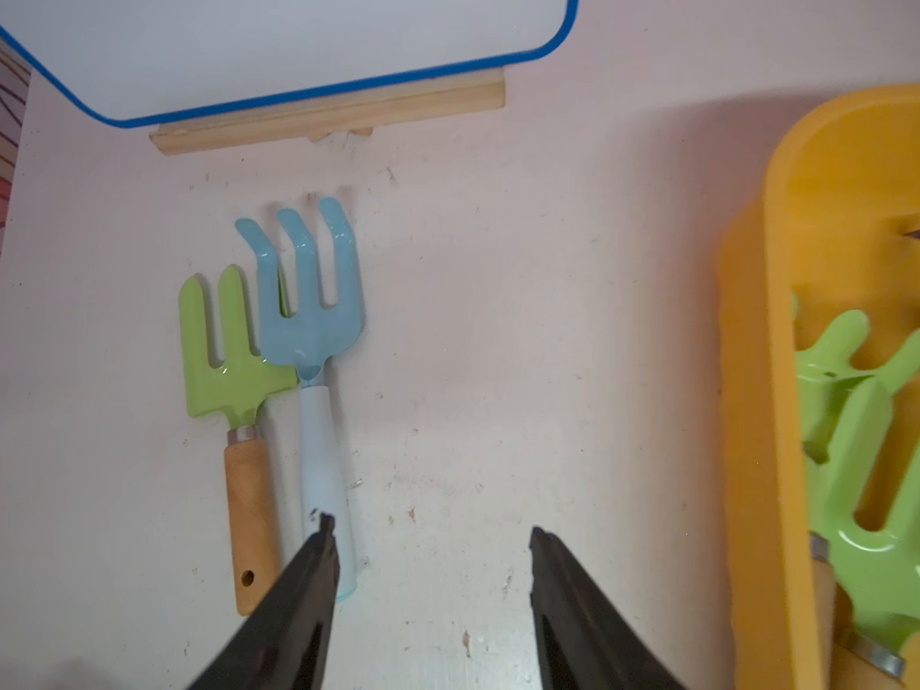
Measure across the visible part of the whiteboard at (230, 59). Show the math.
Real size ≈ 28.1 cm
Opposite edges: (24, 59), (538, 59)
Size in pixels = 538 - 24 = 514 px
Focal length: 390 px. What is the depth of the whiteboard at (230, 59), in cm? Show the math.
Depth = focal length × real size / size in pixels = 390 × 28.1 / 514 = 21.3 cm
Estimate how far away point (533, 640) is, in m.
0.192
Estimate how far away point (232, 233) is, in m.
0.269
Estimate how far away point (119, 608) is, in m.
0.225
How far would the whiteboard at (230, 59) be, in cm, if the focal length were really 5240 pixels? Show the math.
Depth = focal length × real size / size in pixels = 5240 × 28.1 / 514 = 286.5 cm
